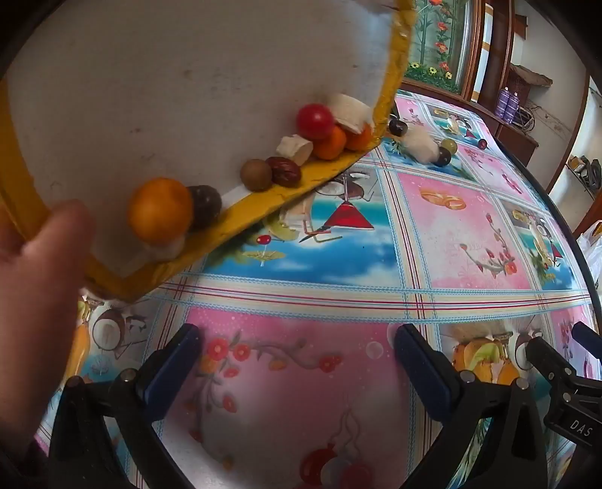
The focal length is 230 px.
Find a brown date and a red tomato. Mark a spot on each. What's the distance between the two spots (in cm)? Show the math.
Brown date: pixel (284, 171), depth: about 14.7 cm
Red tomato: pixel (313, 120), depth: about 13.8 cm
Gap across the image: about 4.1 cm
Depth gap = 14.7 - 13.8 = 0.9 cm
Straight-line distance = sqrt(gap across the image^2 + depth gap^2) = sqrt(4.1^2 + 0.9^2) = 4.2 cm
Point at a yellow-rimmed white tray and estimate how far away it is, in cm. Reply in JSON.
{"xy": [263, 203], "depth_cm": 14.4}
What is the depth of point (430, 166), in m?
0.217
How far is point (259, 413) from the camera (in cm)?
8.9
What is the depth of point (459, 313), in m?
0.116
